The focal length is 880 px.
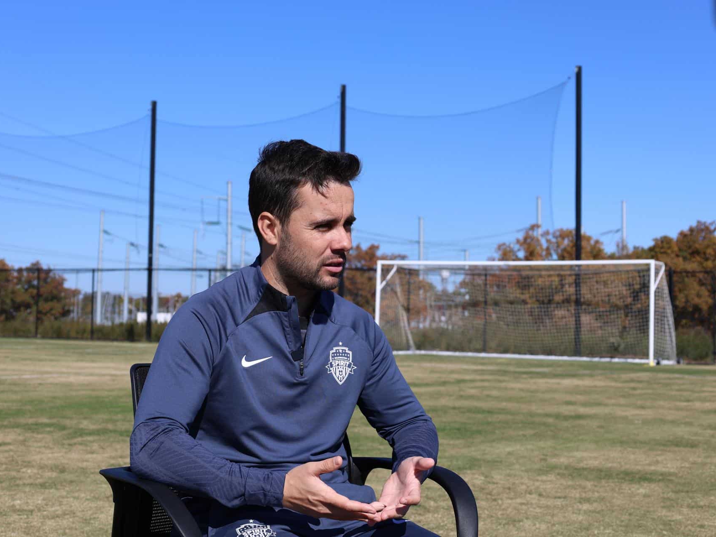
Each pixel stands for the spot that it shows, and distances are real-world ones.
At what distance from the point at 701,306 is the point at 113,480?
2856 centimetres

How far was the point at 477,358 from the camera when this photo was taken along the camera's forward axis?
25.0m

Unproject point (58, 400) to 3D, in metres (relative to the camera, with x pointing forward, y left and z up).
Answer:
(10.66, 3.62, -1.59)

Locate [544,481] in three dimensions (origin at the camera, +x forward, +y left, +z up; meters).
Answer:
(5.94, -1.25, -1.43)

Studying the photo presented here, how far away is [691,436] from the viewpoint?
8.34 meters

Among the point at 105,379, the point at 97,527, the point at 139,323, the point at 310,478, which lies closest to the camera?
the point at 310,478

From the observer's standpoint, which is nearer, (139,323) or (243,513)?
(243,513)

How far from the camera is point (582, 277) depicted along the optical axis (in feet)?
89.0

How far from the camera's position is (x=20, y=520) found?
4.59 meters

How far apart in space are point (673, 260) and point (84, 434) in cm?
2913

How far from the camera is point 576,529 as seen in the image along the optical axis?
4619mm

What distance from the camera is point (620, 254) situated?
123ft

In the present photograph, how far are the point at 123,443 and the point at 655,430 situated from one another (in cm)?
510

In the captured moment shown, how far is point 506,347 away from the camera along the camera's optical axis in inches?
1091

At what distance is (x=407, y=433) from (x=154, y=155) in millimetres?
31061

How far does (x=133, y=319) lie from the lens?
38795 mm

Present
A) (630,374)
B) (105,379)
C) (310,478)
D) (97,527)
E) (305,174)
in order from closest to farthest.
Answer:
(310,478), (305,174), (97,527), (105,379), (630,374)

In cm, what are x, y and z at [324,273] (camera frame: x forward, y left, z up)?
(235, 9, -1)

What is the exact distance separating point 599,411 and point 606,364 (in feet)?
40.1

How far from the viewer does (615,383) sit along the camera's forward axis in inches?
599

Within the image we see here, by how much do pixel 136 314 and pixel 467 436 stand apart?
56.7 metres

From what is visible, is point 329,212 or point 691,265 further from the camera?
point 691,265

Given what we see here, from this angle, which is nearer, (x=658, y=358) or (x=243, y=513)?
(x=243, y=513)
